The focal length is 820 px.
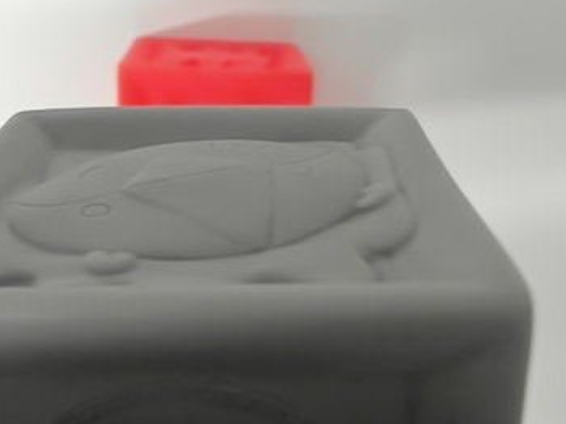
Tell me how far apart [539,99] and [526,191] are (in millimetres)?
32

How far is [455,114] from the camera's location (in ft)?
0.92

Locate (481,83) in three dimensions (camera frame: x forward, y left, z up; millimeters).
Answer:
(277, -65, 43)

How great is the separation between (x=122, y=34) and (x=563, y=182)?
0.16 metres

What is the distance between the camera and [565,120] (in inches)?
11.15

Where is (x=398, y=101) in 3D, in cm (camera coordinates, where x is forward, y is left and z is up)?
(27.7, -3.9, 3.7)

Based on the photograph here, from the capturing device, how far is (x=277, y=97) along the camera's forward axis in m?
0.23

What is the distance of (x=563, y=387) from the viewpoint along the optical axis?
318 mm

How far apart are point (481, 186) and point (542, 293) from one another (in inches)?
1.86

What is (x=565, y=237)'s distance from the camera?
297 mm

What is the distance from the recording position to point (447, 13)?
26.8cm

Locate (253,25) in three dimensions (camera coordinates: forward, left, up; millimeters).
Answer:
(265, 10, 61)

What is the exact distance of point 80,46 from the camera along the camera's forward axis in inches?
10.36

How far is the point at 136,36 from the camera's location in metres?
0.26

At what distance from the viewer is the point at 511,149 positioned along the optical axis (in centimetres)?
28.5

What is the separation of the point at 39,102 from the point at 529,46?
0.16 m
